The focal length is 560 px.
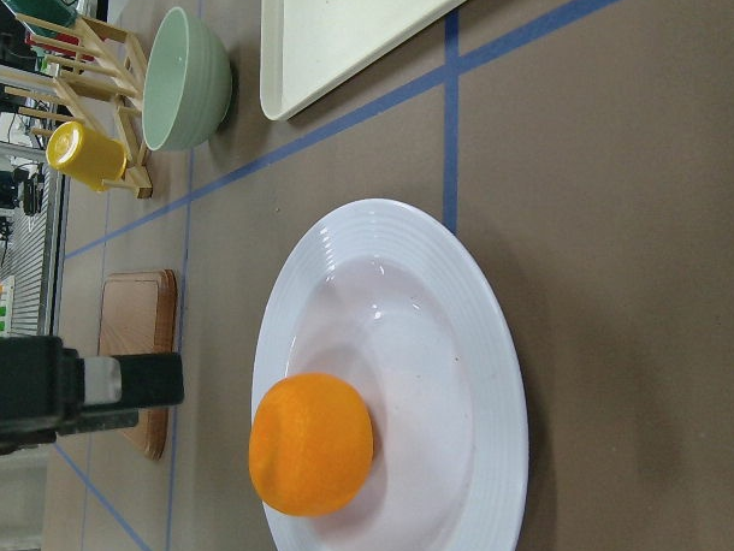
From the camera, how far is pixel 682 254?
0.20 metres

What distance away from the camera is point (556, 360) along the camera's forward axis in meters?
0.23

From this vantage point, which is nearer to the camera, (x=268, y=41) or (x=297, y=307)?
(x=297, y=307)

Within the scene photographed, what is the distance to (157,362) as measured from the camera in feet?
0.89

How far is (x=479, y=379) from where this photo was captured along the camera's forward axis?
0.23m

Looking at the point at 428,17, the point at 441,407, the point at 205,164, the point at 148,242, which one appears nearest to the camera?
the point at 441,407

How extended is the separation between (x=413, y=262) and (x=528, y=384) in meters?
0.07

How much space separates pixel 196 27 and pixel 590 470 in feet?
1.53

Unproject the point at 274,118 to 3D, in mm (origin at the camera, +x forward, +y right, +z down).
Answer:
(428, -71, -121)

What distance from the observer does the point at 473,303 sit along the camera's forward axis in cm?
22.9

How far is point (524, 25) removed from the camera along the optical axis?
261mm

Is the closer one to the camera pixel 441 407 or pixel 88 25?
pixel 441 407

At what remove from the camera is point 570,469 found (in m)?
0.23

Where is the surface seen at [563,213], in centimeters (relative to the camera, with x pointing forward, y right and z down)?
(23.6, 8.4, -2.6)

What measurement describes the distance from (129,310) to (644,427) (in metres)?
0.66

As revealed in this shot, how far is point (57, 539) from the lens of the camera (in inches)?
41.46

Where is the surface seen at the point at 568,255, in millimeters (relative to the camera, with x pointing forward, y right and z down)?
(233, 84, -8)

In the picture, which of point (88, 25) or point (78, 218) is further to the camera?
point (78, 218)

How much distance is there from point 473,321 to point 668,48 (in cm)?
12.6

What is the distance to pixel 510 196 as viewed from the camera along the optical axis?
0.26 meters

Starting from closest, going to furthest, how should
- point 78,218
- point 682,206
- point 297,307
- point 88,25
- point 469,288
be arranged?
1. point 682,206
2. point 469,288
3. point 297,307
4. point 88,25
5. point 78,218

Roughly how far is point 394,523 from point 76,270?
1.02m

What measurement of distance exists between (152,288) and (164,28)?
28.5 centimetres
